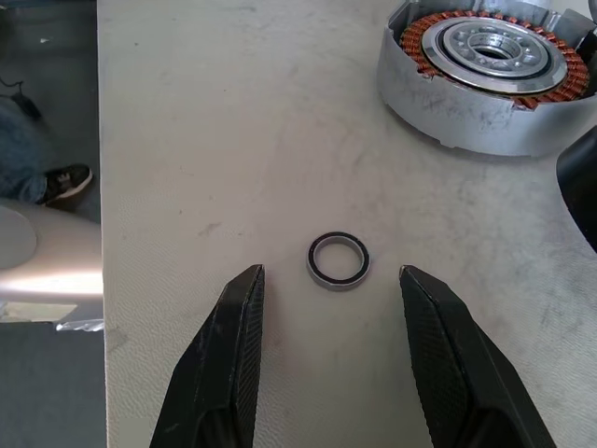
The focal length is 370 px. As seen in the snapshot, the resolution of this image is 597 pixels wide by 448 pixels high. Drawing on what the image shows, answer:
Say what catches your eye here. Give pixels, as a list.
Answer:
- small loose metal ring (338, 260)

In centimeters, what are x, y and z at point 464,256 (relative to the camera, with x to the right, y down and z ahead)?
(5.5, 1.1, 12.2)

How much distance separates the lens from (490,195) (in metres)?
0.14

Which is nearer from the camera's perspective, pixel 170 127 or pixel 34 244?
pixel 170 127

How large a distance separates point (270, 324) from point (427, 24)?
0.15 m

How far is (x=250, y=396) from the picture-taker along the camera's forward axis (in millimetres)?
71

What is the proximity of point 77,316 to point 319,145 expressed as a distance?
0.957 feet

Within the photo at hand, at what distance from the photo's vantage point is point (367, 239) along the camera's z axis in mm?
125

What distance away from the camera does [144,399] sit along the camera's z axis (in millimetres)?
96

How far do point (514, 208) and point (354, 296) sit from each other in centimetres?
7.2

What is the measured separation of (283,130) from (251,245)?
0.195 ft

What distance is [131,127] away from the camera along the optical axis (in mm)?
158

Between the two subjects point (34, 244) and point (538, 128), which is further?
point (34, 244)

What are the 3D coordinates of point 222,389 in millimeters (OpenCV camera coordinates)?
(-12, 27, 60)

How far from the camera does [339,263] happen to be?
0.12 metres

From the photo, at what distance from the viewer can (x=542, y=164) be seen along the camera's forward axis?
0.489 feet

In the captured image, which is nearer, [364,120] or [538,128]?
[538,128]

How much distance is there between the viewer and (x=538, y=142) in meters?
0.14
